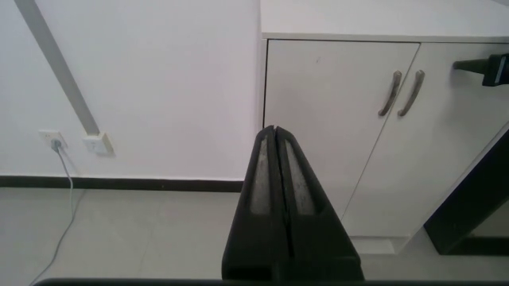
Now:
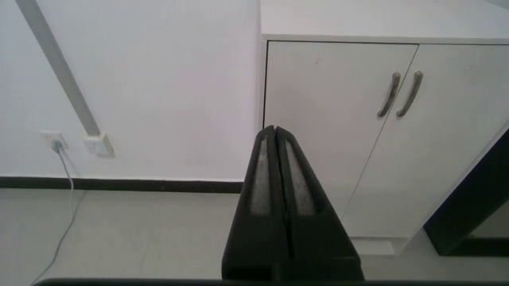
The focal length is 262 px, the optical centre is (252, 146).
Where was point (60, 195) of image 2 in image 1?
[60, 194]
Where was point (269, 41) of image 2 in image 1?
[269, 40]
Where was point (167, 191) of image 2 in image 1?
[167, 190]
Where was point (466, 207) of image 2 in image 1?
[466, 207]
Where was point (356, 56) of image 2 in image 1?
[357, 55]
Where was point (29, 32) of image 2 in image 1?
[27, 30]
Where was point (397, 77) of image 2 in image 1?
[398, 76]
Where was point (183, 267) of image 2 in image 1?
[183, 266]
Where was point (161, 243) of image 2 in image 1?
[161, 242]
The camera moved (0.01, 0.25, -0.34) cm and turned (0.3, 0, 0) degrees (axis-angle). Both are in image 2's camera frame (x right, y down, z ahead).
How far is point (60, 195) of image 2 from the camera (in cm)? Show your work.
Same point in image 1: (60, 194)
Lens distortion: small
Without the rotation = (60, 194) rotated by (-0.3, 0, 0) degrees = (60, 195)
Disparity in x = 60 − 60 = 0 px, too small to triangulate
Depth by eye ≈ 110.0 cm
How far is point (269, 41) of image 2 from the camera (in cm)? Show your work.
Same point in image 1: (269, 40)
Lens distortion: small
Without the rotation = (269, 40) rotated by (-0.3, 0, 0) degrees = (269, 42)
Disparity in y = 42 − 41 = 1 px, too small to triangulate
Depth by eye ≈ 41.4 cm
